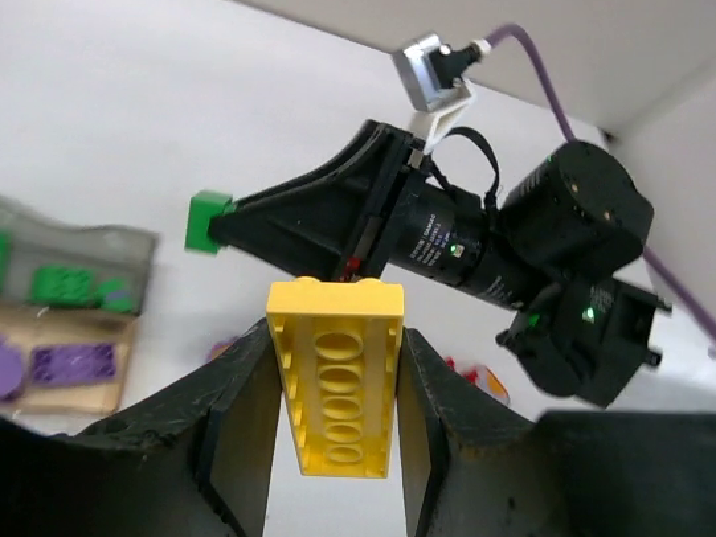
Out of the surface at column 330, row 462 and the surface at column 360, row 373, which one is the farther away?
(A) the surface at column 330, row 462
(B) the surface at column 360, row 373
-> A
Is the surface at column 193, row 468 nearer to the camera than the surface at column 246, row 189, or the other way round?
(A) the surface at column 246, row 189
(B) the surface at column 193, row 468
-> B
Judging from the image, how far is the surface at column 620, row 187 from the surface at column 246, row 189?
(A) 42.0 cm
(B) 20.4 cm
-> A
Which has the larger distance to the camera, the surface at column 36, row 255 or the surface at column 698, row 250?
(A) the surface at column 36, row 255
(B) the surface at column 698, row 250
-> B
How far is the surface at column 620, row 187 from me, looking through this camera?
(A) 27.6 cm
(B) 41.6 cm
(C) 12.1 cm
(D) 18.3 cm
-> A
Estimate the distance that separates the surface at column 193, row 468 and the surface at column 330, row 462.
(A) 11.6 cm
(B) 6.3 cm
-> A
